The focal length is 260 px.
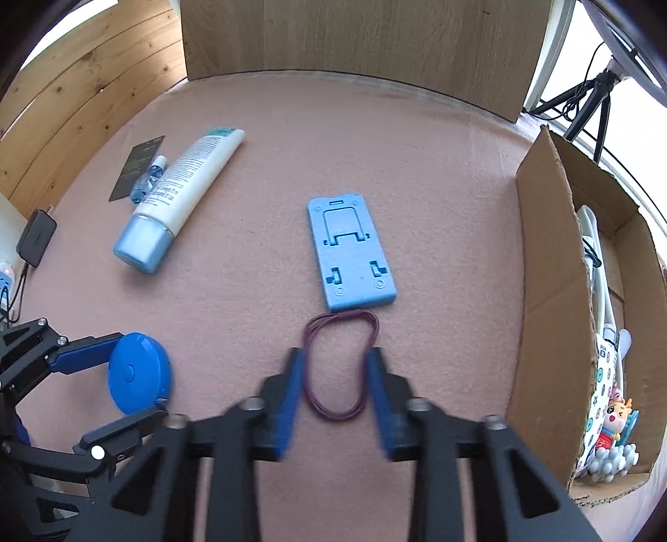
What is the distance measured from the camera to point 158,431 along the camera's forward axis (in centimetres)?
5.7

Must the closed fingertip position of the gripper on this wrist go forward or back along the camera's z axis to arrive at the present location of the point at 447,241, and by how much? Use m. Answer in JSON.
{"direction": "forward", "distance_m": 0.025}

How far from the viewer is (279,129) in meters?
0.20

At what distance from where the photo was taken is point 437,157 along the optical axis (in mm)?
187

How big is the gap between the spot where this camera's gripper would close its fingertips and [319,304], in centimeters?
3.1

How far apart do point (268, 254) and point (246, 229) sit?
0.03 m

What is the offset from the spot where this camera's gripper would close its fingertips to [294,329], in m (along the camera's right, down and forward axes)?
(-0.022, -0.015, 0.003)

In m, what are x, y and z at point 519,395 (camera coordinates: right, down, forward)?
(0.101, 0.058, 0.105)

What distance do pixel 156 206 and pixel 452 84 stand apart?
14.35 inches

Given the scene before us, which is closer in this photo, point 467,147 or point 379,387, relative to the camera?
point 379,387

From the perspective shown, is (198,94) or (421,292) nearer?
(421,292)

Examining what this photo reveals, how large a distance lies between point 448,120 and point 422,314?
22.3 cm

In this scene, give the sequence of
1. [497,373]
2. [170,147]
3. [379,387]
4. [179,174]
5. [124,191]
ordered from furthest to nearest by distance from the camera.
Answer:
1. [170,147]
2. [124,191]
3. [179,174]
4. [497,373]
5. [379,387]

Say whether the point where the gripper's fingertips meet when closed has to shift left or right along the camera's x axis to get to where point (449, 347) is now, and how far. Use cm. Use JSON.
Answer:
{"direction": "right", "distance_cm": 6.2}

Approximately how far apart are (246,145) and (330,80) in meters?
0.17

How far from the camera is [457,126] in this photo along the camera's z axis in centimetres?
21.0

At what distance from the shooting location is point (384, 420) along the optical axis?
0.08m

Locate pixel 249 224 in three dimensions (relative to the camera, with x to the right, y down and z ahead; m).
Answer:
(-0.056, -0.043, 0.159)

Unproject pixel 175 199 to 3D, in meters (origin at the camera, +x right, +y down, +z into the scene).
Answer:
(-0.106, -0.060, 0.140)

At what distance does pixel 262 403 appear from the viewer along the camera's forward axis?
3.09 inches

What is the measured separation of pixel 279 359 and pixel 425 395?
0.08 m

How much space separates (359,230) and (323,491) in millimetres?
147

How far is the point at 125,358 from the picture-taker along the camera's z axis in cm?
11.0

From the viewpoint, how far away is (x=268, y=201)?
0.17 metres

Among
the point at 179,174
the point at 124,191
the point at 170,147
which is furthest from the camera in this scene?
the point at 170,147

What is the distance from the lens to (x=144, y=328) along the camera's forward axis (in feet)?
0.43

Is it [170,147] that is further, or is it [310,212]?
[170,147]
